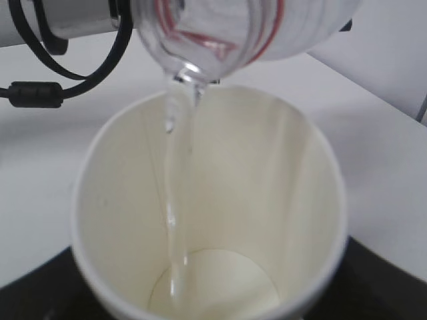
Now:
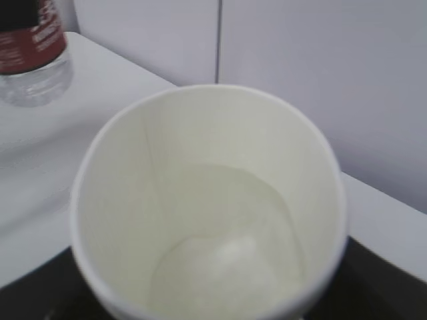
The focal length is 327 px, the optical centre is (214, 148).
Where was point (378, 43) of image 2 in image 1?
out of view
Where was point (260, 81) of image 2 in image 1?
out of view
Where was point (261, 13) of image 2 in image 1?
out of view
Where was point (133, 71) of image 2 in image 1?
[316, 68]
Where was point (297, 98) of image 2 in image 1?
out of view
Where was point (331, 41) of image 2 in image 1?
out of view
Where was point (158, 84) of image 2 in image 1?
[347, 87]
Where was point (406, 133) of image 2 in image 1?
out of view
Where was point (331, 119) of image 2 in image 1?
out of view
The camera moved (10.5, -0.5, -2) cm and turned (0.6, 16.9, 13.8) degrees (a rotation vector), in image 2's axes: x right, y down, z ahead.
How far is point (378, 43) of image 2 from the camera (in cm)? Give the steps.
Match in image 1: out of view, so can't triangulate
Depth ≈ 28.0 cm
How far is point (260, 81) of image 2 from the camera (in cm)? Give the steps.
Match in image 1: out of view, so can't triangulate
Depth ≈ 38.9 cm
